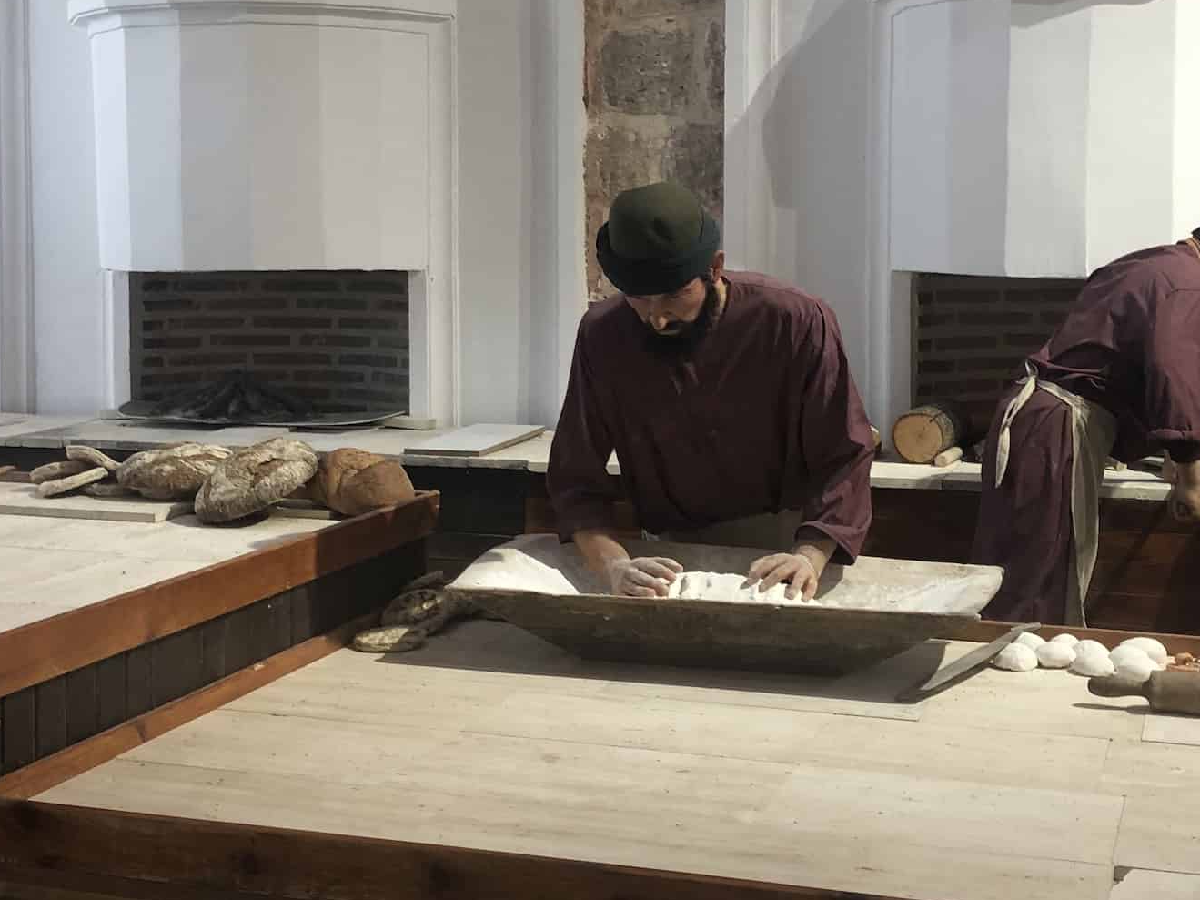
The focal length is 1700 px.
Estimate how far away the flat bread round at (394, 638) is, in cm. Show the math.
Edges: (350, 644), (428, 636)
Actual span ≈ 14.8 cm
Span in the image = √((428 − 350)² + (644 − 636)²) = 78 px
Distance from the camera = focal length × actual span / span in the image = 1700 × 14.8 / 78 = 322.6 cm
